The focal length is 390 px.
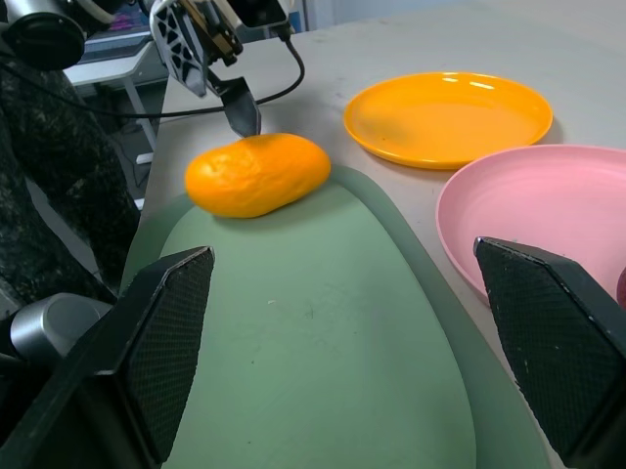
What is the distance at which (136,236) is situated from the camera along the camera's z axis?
0.978 ft

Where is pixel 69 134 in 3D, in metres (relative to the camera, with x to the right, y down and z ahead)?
(-0.455, -0.190, 0.731)

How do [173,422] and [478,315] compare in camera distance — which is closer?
[173,422]

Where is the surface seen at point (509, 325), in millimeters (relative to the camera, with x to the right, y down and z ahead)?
(45, 21, 86)

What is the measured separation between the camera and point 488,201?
11.13 inches

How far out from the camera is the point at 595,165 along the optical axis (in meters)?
0.294

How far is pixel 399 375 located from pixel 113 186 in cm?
83.5

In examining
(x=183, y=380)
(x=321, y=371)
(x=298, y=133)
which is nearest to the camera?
(x=183, y=380)

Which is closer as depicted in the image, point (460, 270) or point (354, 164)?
point (460, 270)

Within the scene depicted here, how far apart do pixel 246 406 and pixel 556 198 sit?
0.253 meters

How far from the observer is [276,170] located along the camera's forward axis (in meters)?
0.283

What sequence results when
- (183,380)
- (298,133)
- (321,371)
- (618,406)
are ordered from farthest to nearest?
(298,133)
(321,371)
(183,380)
(618,406)

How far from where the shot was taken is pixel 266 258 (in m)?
0.270

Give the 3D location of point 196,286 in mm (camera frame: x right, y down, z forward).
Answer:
(-25, 12, 88)

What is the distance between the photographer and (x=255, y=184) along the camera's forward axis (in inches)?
11.08

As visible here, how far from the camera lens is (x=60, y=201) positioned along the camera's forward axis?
79.6 cm

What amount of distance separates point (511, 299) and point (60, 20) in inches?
16.05

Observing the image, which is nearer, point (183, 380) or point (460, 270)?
point (183, 380)

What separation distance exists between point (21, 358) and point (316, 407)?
11.39 inches

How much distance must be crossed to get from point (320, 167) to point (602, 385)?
248 mm

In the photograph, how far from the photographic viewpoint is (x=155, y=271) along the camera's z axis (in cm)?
7.7

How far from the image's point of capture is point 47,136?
0.701 m

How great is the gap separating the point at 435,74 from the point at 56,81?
0.655 meters
